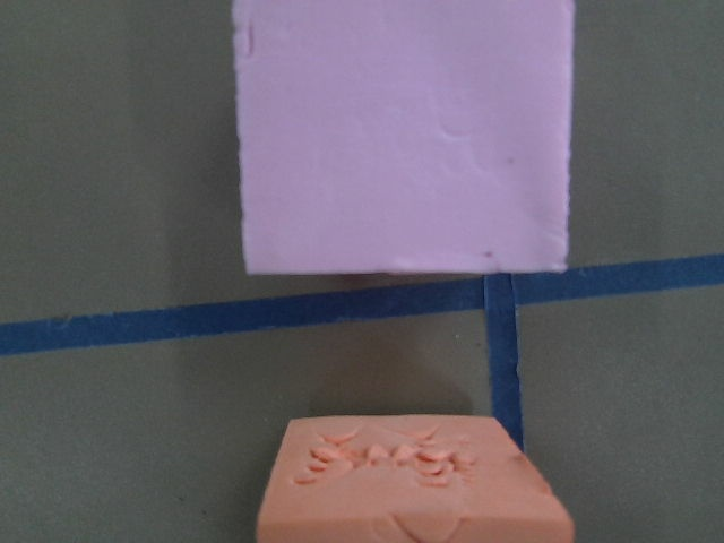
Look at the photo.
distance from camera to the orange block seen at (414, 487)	11.3 centimetres
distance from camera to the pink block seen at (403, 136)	9.9 centimetres
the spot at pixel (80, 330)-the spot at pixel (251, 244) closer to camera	the spot at pixel (251, 244)
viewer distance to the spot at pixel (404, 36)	9.6 centimetres
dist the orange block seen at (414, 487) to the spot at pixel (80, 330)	11.1 centimetres
